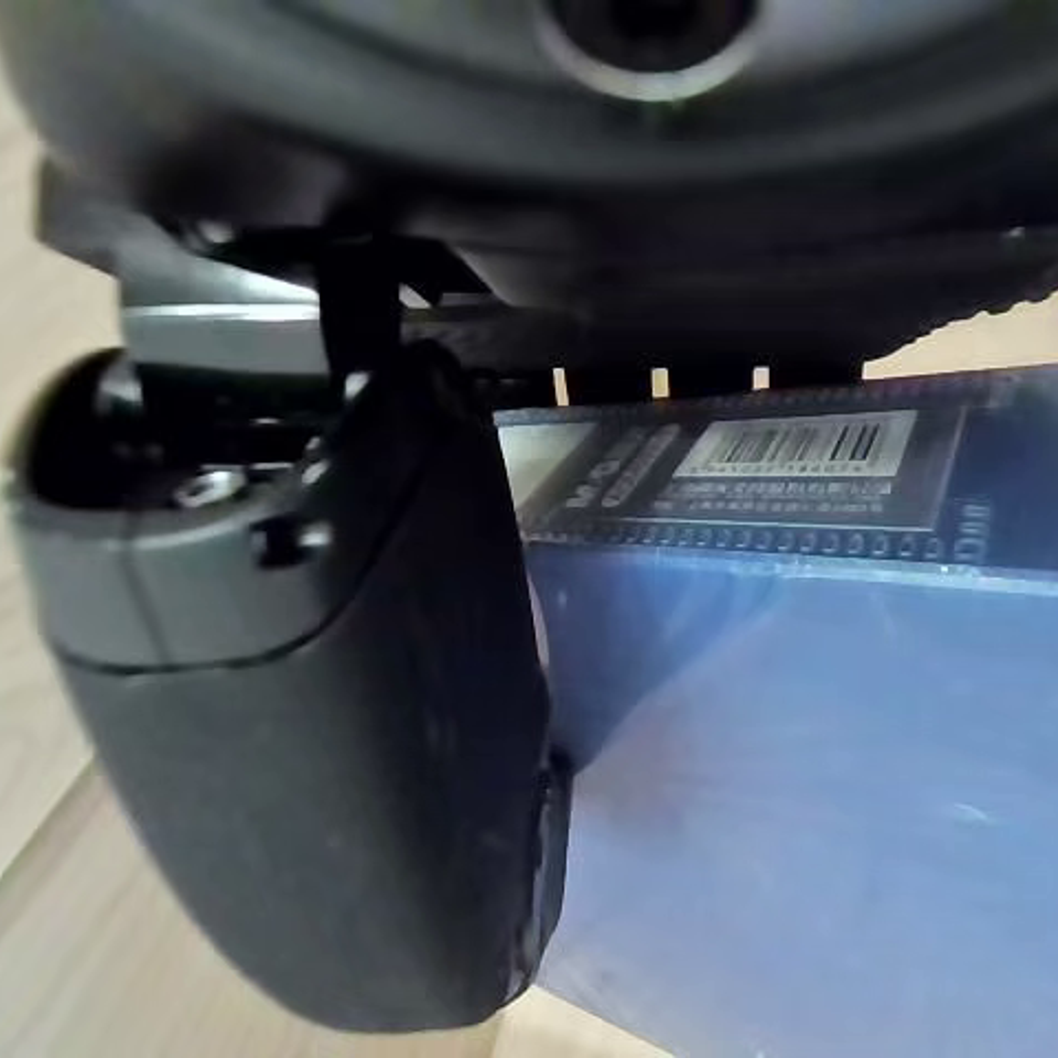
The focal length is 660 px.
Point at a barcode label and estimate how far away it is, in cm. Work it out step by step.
Pixel: (825, 446)
Opposite edges: (697, 444), (907, 444)
Size in the image = 907 − 697 = 210 px
True size ≈ 2.6 cm
Depth = focal length × true size / size in the image = 660 × 2.6 / 210 = 8.2 cm
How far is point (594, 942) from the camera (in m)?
0.13
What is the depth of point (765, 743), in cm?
8.1
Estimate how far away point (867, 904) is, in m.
0.09
